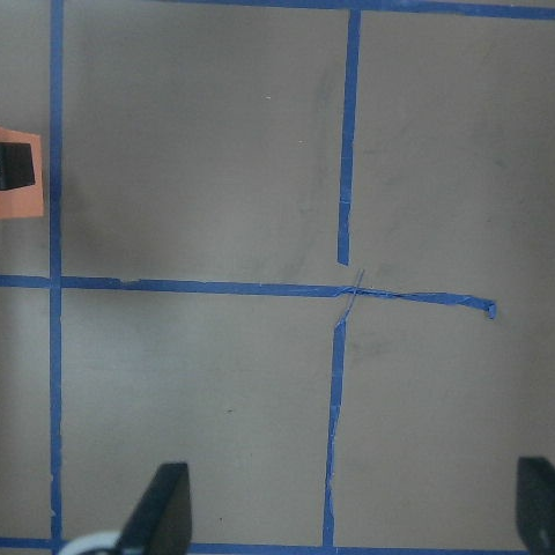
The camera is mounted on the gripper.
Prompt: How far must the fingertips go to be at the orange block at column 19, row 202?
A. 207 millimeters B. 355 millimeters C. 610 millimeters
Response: B. 355 millimeters

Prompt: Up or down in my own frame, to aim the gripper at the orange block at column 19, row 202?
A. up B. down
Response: A. up

